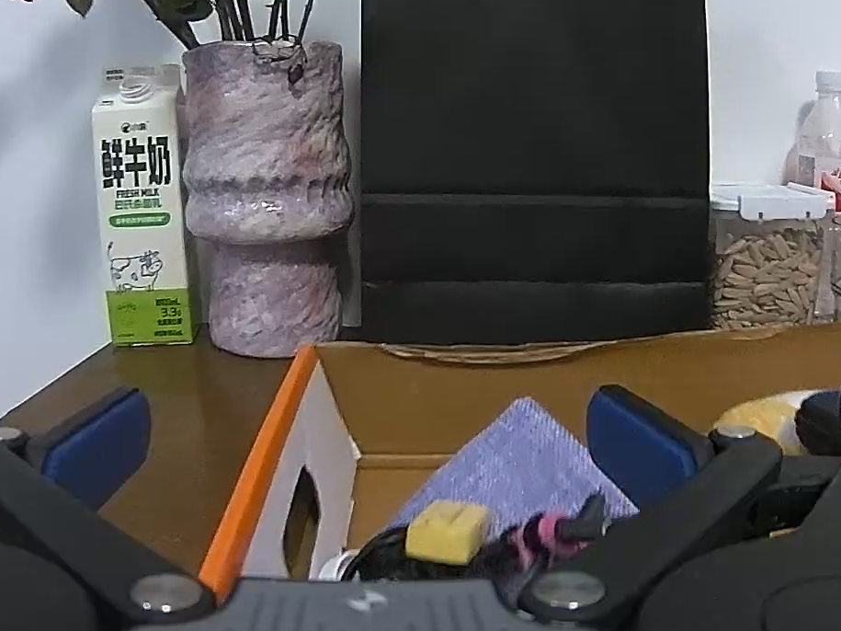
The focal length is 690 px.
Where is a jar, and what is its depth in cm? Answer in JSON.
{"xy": [766, 226], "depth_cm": 45.9}
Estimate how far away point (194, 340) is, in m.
0.574
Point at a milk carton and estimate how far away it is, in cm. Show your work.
Pixel: (147, 289)
Endpoints: (133, 68), (149, 343)
Apparent size = √((149 - 133)² + (343 - 68)²) = 275 px
Physical size ≈ 23.5 cm
Depth = focal length × physical size / apparent size = 690 × 23.5 / 275 = 59.0 cm
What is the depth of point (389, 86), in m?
0.489
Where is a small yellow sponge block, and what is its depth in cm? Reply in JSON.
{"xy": [448, 533], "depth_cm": 20.2}
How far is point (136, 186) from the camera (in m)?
0.542
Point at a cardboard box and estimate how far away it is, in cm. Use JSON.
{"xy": [357, 426], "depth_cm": 35.0}
